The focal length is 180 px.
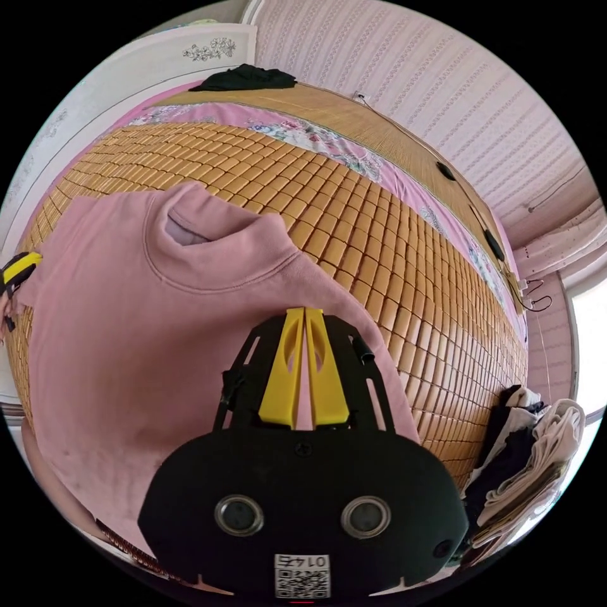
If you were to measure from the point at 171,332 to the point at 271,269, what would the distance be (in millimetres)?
112

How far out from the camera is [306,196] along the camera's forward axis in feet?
0.76

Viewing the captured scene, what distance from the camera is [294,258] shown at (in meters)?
0.16

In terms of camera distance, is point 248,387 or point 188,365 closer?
point 248,387

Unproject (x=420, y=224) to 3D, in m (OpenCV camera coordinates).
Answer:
(0.237, -0.175, 0.299)

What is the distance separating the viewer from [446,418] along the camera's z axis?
204mm

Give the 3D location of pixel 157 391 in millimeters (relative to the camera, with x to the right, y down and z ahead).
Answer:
(-138, 76, 119)

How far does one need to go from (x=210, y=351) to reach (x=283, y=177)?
26.7cm

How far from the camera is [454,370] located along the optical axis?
22.8cm

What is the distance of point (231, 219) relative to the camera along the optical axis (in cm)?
16.4

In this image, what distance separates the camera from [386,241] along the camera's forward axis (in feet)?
0.82

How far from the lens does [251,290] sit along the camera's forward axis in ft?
0.52

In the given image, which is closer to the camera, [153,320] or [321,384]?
[321,384]

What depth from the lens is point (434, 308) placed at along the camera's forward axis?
244 millimetres

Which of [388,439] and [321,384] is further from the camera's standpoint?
[321,384]

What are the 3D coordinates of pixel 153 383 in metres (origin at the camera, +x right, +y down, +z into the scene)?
(-0.141, 0.068, 0.120)

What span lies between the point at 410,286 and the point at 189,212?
304 mm

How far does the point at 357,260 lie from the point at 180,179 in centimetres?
29.4

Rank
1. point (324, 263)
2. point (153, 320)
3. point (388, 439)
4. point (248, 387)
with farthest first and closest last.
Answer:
point (324, 263) > point (153, 320) > point (248, 387) > point (388, 439)

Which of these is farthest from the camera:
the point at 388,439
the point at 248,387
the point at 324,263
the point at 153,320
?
the point at 324,263

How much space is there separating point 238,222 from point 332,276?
11.9 centimetres

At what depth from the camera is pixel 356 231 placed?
0.773 feet

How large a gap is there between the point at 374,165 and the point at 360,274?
0.33m
